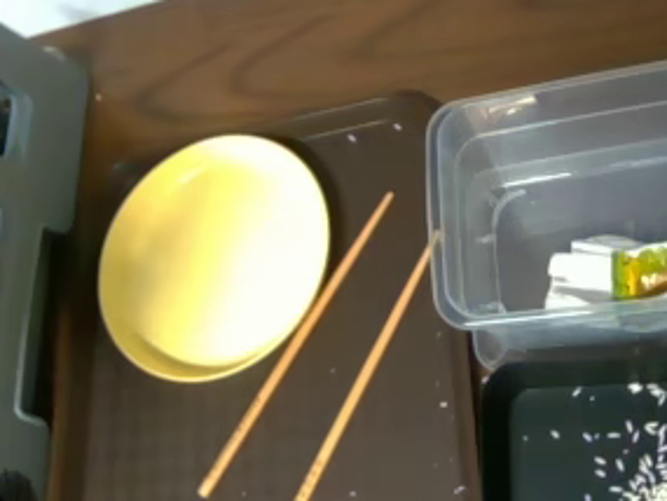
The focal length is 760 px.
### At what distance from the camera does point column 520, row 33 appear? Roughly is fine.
Close to 0.54m.

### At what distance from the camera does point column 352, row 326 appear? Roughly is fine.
Close to 0.51m.

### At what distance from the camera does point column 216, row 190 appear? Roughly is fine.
Close to 0.59m.

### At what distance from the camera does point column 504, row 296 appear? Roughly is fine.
Close to 0.47m.

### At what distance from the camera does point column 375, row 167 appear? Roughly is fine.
Close to 0.55m.

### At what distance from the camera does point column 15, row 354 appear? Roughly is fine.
Close to 0.57m.

